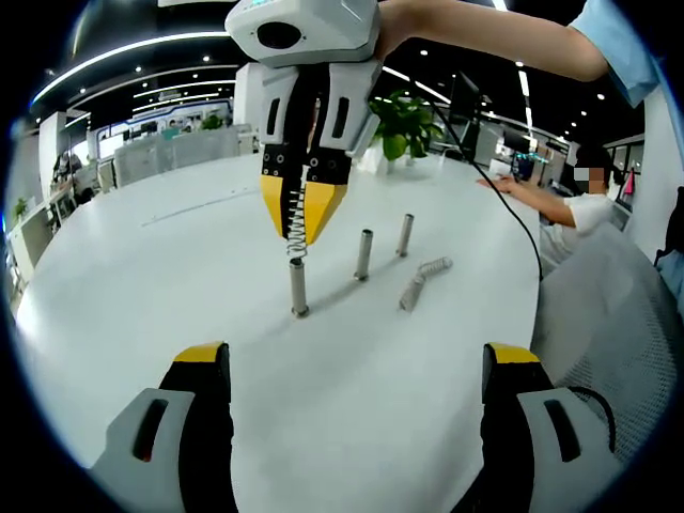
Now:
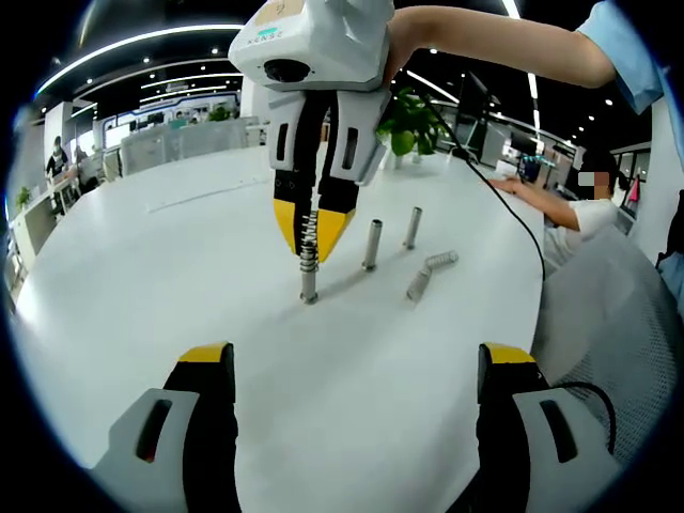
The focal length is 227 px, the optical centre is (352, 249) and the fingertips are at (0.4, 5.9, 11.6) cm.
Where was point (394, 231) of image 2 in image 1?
[386, 239]
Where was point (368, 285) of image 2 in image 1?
[360, 296]
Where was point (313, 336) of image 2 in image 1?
[306, 349]
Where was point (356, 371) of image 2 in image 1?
[350, 382]
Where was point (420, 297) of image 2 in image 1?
[413, 306]
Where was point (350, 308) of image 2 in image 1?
[343, 319]
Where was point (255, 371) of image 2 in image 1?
[250, 382]
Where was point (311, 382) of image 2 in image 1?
[306, 393]
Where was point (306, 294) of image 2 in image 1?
[297, 308]
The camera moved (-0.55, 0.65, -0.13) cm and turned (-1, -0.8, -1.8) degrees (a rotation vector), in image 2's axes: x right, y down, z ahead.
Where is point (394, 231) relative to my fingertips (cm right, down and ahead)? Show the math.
In image 1: (386, 239)
Lens distortion: small
Corrected for the turn = (386, 239) rotated by (1, 0.8, 1.8) degrees = (390, 236)
Parallax in y = 236 - 231 = 5 px, too small to triangulate
Depth by eye ≈ 34.1 cm
Right of the camera ≈ 6.5 cm
Down from the camera ≈ -2.8 cm
Offset = (right, down, depth) - fingertips = (6.5, -2.8, 34.1) - (0.4, 5.9, 11.6) = (6.1, -8.7, 22.5) cm
Would closing now pinch that exact spot? no
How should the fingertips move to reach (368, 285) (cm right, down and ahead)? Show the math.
In image 1: (360, 296)
Lens distortion: small
Corrected for the turn = (360, 296) rotated by (1, 0.8, 1.8) degrees = (362, 292)
Parallax in y = 292 - 285 = 7 px, too small to triangulate
Depth by eye ≈ 23.0 cm
Right of the camera = (x - centre x) · depth / focal length = (368 - 352) · 23.0 / 227 = 1.6 cm
Down from the camera = (y - centre y) · depth / focal length = (285 - 249) · 23.0 / 227 = 3.6 cm
Offset = (right, down, depth) - fingertips = (1.6, 3.6, 23.0) - (0.4, 5.9, 11.6) = (1.2, -2.3, 11.4) cm
Would closing now pinch that exact spot? no
